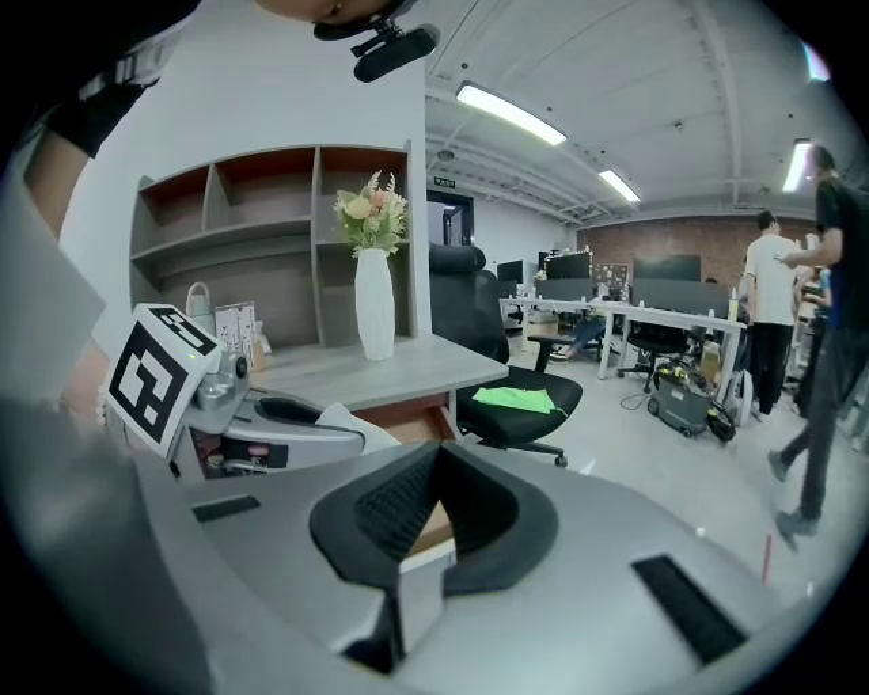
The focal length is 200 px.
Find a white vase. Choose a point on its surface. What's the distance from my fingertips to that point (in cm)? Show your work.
Where the fingertips would meet: at (425, 442), depth ~ 10.7 cm
White vase: at (375, 303), depth ~ 35.9 cm
Forward = object depth - fingertip depth = 35.9 - 10.7 = 25.2 cm
Right of the fingertips ~ -10.7 cm
Down from the fingertips ~ -13.0 cm
Total distance = sqrt(forward**2 + right**2 + down**2) = sqrt(25.2**2 + (-10.7)**2 + (-13.0)**2) = 30.3 cm
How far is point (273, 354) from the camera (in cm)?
46.0
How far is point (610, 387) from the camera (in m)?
1.659
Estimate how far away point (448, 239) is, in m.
3.971
